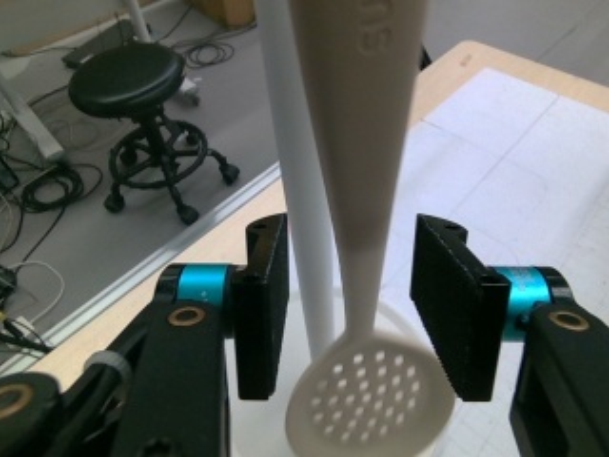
<question>How much distance separates the camera from the spot at (x=410, y=198), in m? Roughly is fine. Use a full sentence.</question>
<answer>The estimated depth of the spot at (x=410, y=198) from the camera is 0.5m.</answer>
<question>Which is closer to the camera if you compare the spot at (x=67, y=42) and the spot at (x=136, y=147)? Use a full sentence.</question>
<answer>Out of the spot at (x=67, y=42) and the spot at (x=136, y=147), closest to the camera is the spot at (x=136, y=147).</answer>
<question>How far does the camera sit from the spot at (x=608, y=235), in m? Roughly is fine. Use a full sentence.</question>
<answer>The image puts the spot at (x=608, y=235) at a depth of 0.5m.</answer>
<question>If I drew a straight line from the spot at (x=244, y=141) to the spot at (x=136, y=147), how long would it be, in m? Roughly is fine. Use a full sentence.</question>
<answer>Taking depth into account, the spot at (x=244, y=141) and the spot at (x=136, y=147) are 0.4m apart.</answer>
<question>The spot at (x=198, y=147) and the spot at (x=101, y=27): which one is nearer to the camera? Use a full sentence.</question>
<answer>Measured from the camera, the closer of the spot at (x=198, y=147) and the spot at (x=101, y=27) is the spot at (x=198, y=147).</answer>
<question>Any idea how far the spot at (x=101, y=27) is from the spot at (x=67, y=42), in m? Roughly is fine. Use a full sentence.</question>
<answer>The spot at (x=101, y=27) and the spot at (x=67, y=42) are 0.2m apart.</answer>
<question>From the camera's point of view, is the spot at (x=244, y=141) more than 0.8m away? True or false?</question>
<answer>true</answer>
<question>Give me the direct distance from the spot at (x=410, y=198) to the spot at (x=608, y=235). I need it in m. Roughly is fine. Use a full sentence.</question>
<answer>The segment joining the spot at (x=410, y=198) and the spot at (x=608, y=235) has a length of 0.2m.</answer>
